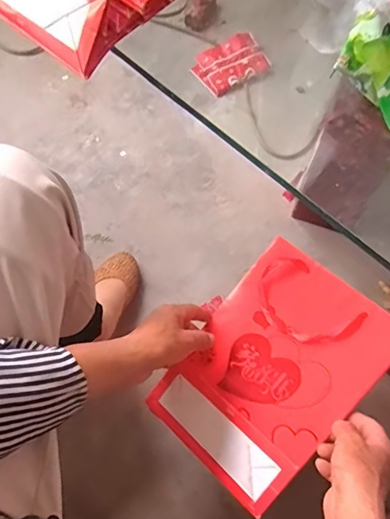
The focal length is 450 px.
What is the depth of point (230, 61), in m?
1.00
